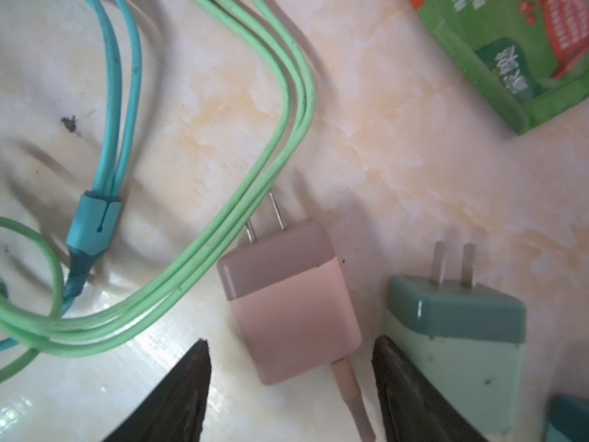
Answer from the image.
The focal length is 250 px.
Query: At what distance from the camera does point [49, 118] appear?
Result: About 109 millimetres
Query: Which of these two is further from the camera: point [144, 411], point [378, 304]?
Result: Point [378, 304]
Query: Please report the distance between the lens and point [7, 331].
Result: About 84 millimetres
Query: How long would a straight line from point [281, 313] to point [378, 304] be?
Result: About 50 millimetres
